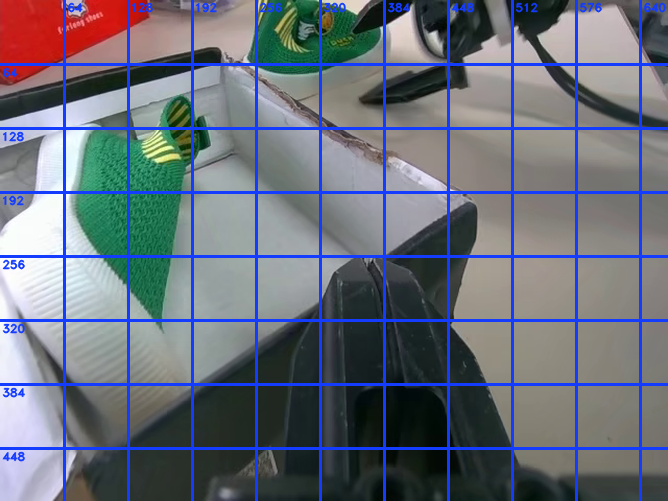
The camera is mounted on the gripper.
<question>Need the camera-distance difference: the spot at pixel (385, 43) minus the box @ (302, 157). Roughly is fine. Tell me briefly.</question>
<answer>The gap is 15 cm.</answer>
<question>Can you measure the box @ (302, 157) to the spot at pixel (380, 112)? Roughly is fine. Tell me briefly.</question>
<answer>Just about 14 cm.</answer>
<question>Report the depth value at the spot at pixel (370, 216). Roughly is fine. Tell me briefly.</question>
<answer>Roughly 16 cm.</answer>
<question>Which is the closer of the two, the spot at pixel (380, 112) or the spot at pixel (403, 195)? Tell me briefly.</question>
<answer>That's the spot at pixel (403, 195).</answer>
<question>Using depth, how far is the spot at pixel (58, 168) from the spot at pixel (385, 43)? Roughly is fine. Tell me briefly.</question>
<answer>About 27 cm.</answer>
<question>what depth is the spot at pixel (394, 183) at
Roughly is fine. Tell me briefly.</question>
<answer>I'd estimate 14 cm.</answer>
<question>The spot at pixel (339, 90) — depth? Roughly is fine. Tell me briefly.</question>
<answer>The depth is 32 cm.</answer>
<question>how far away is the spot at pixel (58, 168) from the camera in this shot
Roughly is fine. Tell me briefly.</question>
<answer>Close to 15 cm.</answer>
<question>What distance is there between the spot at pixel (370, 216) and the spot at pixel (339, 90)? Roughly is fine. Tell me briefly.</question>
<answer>They're about 19 cm apart.</answer>
